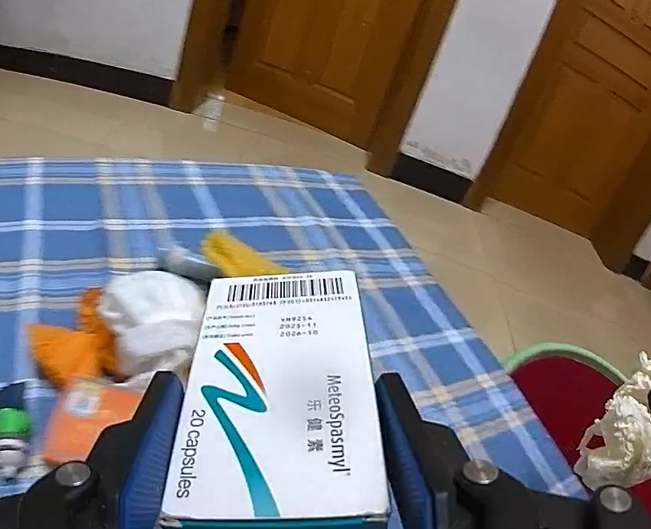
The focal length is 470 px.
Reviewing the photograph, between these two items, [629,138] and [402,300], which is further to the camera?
[629,138]

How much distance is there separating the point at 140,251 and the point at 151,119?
1.655m

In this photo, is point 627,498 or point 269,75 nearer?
point 627,498

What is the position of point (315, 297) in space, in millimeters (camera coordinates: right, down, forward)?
(-3, 10, 139)

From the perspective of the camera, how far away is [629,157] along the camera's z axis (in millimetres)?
2016

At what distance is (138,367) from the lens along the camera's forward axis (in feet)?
0.671

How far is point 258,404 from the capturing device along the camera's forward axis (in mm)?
106

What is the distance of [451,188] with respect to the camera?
198.7 centimetres

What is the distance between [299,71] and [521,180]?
1193 mm

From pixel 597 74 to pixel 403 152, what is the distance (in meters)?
1.038

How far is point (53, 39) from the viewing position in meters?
1.719

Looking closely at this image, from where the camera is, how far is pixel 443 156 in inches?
75.73

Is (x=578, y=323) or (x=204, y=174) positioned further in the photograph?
(x=578, y=323)

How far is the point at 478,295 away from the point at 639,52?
1.488 m

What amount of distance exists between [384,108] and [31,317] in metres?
1.897

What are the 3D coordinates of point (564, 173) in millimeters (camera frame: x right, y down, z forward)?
(1200, -448, 2112)

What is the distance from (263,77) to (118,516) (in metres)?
2.285

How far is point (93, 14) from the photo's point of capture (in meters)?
1.658

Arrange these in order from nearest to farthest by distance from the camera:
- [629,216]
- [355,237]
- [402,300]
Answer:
1. [402,300]
2. [355,237]
3. [629,216]

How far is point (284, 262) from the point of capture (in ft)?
1.235

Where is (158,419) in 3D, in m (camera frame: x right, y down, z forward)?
(-0.034, 0.033, 0.090)

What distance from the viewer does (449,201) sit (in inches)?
79.04

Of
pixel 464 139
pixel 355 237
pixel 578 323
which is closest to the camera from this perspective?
pixel 355 237
